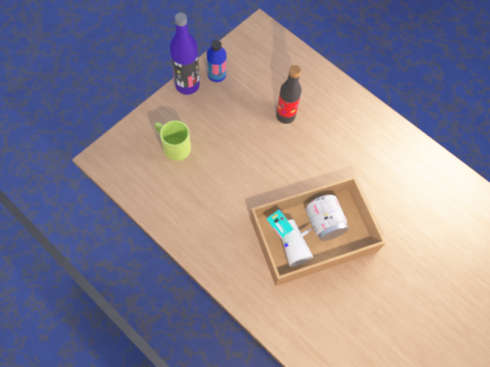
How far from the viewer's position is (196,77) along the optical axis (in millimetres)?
1613

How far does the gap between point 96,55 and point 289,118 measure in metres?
1.38

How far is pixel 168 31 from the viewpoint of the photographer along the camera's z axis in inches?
106.22

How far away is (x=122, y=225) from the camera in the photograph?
2.27 meters

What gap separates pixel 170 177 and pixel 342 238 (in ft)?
1.67

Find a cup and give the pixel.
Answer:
[296,247]

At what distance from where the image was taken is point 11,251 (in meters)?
2.21

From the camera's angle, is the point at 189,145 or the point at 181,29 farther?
the point at 189,145

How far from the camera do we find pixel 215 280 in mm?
1434

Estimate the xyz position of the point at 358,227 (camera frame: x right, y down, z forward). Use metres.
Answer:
(0.313, 0.121, 1.508)

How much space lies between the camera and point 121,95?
2.54 meters

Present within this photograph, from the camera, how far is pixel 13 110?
2481 millimetres

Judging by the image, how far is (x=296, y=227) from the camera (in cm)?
144.8

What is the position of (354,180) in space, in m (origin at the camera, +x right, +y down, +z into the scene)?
(0.298, -0.007, 1.486)

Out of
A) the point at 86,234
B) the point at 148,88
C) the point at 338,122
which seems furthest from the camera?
the point at 148,88

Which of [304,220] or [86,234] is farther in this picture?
[86,234]

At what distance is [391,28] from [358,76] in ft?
1.15

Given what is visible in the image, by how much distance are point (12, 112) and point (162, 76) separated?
696 millimetres

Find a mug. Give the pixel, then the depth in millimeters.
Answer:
(174, 136), 1598 millimeters
